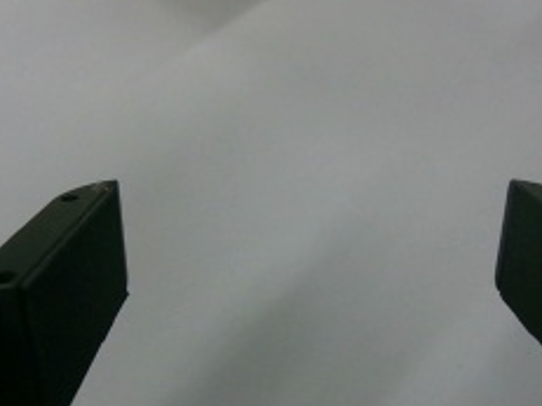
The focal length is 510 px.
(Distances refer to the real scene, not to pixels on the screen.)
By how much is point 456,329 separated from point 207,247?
0.08 m

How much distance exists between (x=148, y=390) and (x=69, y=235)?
3.22 inches

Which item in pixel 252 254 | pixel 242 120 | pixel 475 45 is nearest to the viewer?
pixel 252 254

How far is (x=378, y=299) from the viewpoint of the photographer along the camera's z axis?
15.8 centimetres

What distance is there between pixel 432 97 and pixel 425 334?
0.09 metres

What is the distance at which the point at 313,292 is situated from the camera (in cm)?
15.9

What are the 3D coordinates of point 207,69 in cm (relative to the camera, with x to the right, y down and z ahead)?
(-2.6, -5.5, 20.5)

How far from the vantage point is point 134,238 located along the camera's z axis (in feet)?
0.55

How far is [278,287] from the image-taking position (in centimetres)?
16.0

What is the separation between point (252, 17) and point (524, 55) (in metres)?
0.12

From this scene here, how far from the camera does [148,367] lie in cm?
14.8

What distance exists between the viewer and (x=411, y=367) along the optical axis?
0.15m

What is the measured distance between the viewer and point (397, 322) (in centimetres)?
15.5

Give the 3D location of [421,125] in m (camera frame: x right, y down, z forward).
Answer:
(0.057, -0.029, 0.192)

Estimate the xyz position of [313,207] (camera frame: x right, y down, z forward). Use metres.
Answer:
(0.014, 0.001, 0.174)

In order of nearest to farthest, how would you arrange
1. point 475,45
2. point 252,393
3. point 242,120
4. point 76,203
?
point 76,203 < point 252,393 < point 242,120 < point 475,45

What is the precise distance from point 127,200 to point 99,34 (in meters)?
0.09

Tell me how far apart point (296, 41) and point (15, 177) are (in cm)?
12.2

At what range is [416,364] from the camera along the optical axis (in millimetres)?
149

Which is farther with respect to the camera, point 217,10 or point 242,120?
point 217,10

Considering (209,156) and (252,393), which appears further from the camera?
(209,156)

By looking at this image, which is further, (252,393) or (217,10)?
(217,10)

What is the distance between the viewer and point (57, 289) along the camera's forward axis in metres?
0.07
